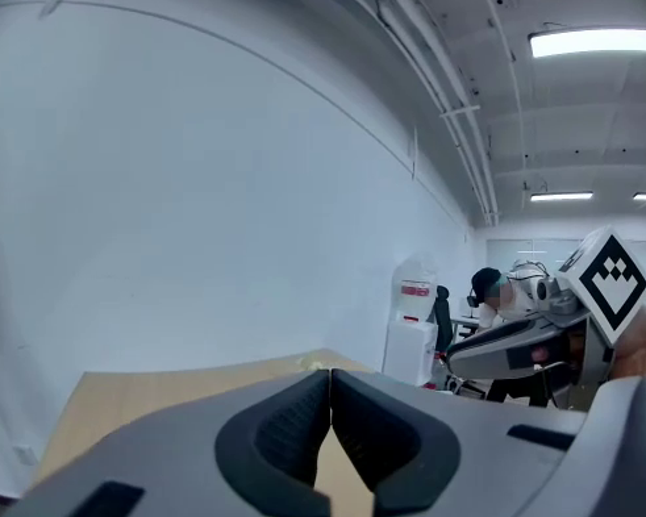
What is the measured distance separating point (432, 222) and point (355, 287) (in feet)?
5.214

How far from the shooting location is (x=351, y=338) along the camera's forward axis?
1.205 metres

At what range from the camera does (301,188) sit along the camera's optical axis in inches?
38.69

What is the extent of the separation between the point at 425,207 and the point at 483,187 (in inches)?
80.44

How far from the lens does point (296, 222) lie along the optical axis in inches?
37.61

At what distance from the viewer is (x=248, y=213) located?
2.618 ft

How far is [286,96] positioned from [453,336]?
9.758 ft

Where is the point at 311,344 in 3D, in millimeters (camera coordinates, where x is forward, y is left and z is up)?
(987, 64, -448)

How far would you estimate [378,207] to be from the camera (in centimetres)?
143.3

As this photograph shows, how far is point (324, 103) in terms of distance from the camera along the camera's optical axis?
1.107 meters

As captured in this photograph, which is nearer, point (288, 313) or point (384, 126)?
point (288, 313)

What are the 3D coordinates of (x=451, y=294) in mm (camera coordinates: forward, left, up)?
(2829, -2078, -553)

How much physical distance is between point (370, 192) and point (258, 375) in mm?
1295

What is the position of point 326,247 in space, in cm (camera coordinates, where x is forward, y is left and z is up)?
(108.2, -2.1, 5.8)

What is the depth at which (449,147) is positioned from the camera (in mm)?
2766

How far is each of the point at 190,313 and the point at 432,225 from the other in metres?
2.455

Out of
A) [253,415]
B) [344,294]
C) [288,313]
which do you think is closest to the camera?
[253,415]

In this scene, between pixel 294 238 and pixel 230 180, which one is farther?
pixel 294 238

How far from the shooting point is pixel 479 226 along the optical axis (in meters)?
4.309

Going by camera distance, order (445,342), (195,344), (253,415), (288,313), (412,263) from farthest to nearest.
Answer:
(445,342) > (412,263) > (288,313) > (195,344) > (253,415)

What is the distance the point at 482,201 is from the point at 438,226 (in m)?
2.071

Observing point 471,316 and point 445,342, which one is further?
point 471,316

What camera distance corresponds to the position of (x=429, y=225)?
213.7 centimetres
